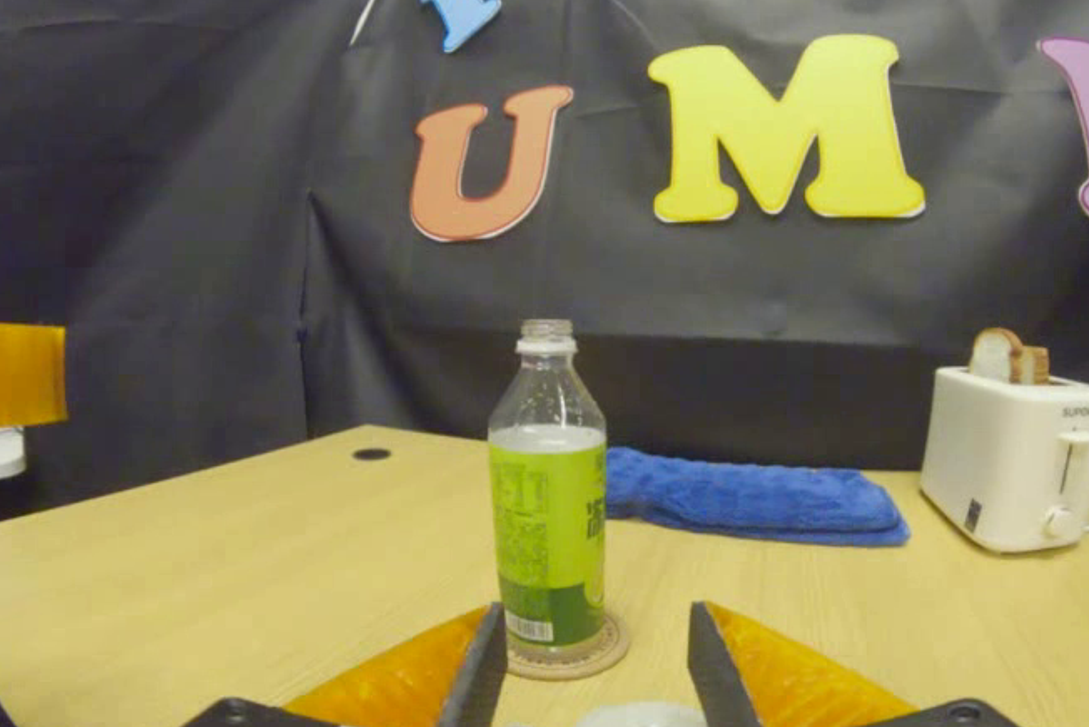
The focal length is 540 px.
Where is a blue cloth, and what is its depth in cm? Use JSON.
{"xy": [707, 497], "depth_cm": 53.2}
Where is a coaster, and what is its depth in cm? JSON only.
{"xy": [567, 664], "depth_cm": 27.1}
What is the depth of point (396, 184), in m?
0.88
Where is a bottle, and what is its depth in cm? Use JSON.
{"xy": [543, 421], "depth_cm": 25.9}
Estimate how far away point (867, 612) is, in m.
0.31
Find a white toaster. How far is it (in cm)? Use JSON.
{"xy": [1011, 467], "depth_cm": 35.0}
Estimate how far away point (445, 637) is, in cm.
11.8
